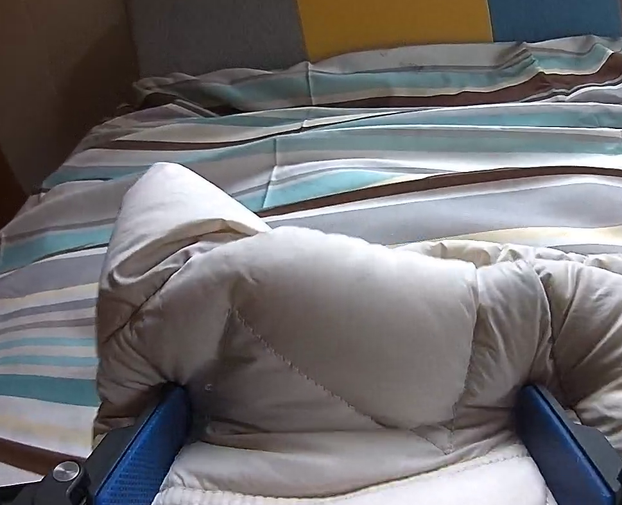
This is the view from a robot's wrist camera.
which farther the spot at pixel (604, 355) or the spot at pixel (540, 104): The spot at pixel (540, 104).
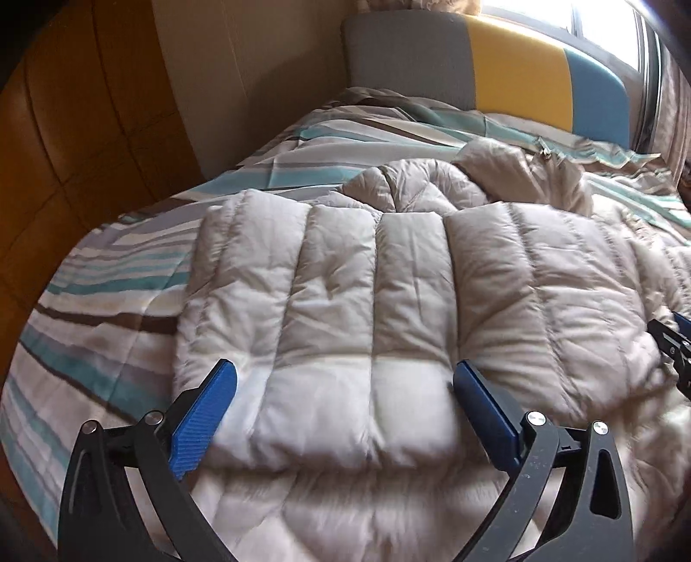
which farther the spot at pixel (445, 103) or the spot at pixel (165, 193): The spot at pixel (165, 193).
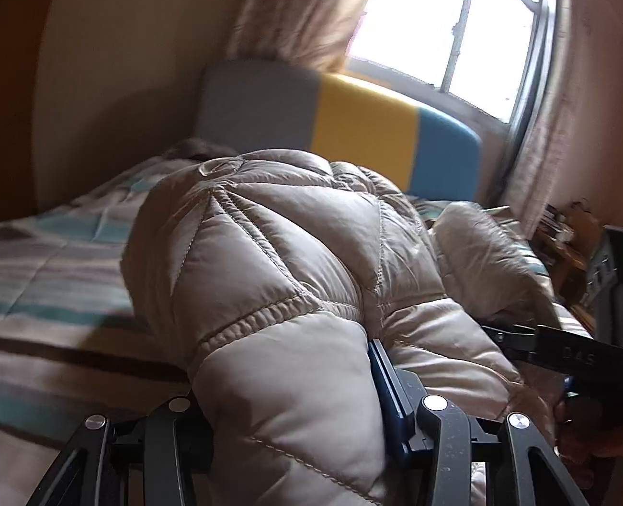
which farther the spot at pixel (298, 285) or the spot at pixel (486, 191): The spot at pixel (486, 191).
